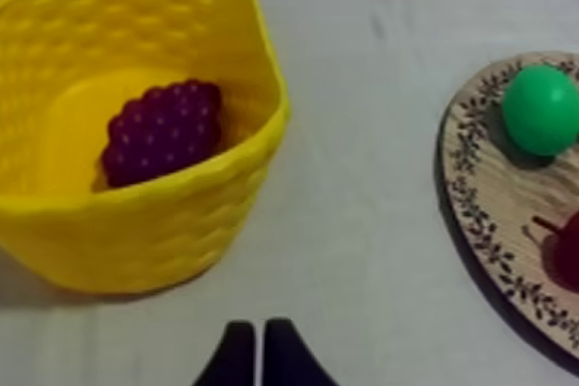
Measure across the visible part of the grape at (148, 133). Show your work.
Physical size: about 8.0 cm
Edge pixels: (106, 145), (220, 114)
Size in pixels = sqrt((220 - 106)^2 + (145 - 114)^2) = 118 px
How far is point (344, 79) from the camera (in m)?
0.448
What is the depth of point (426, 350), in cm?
31.8
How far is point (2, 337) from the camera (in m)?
0.329
